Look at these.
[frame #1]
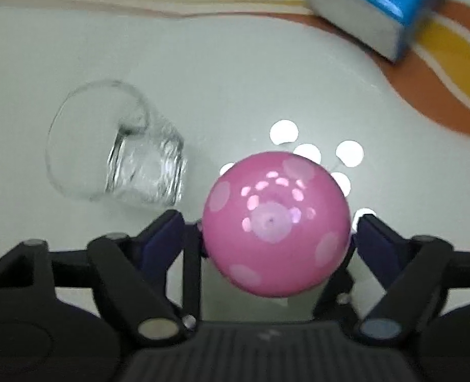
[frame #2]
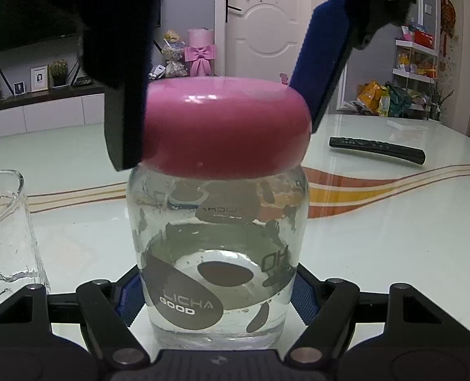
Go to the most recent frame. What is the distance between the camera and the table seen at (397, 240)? 255 mm.
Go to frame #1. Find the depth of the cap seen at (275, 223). 132 mm.
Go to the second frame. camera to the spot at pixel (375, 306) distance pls 87 mm.
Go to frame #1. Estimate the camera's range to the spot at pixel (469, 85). 266 mm.
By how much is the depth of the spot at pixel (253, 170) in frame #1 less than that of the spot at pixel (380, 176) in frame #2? 245 mm.
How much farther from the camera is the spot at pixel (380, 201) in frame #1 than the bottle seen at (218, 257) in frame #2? 182 mm.
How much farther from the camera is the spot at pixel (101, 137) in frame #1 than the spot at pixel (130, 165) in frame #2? 211 mm.
